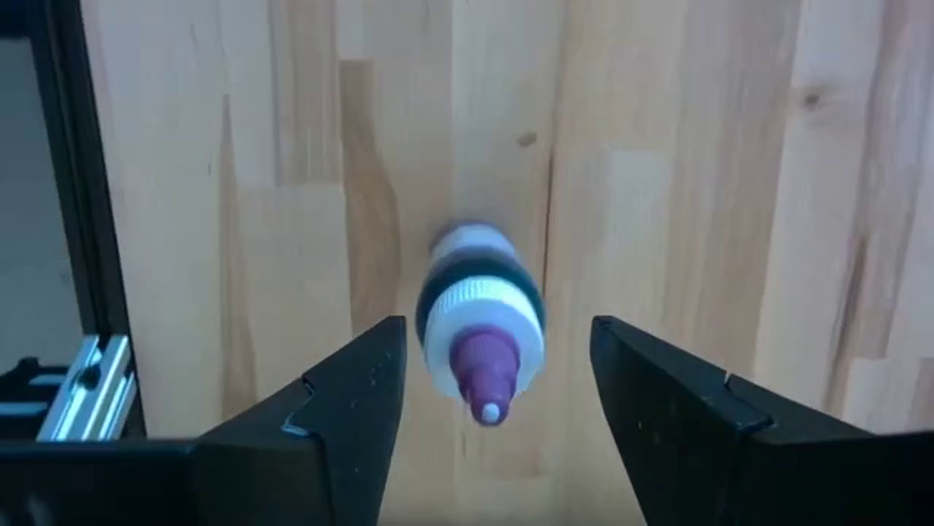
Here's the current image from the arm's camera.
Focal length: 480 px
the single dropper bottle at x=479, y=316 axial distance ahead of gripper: 0.6 centimetres
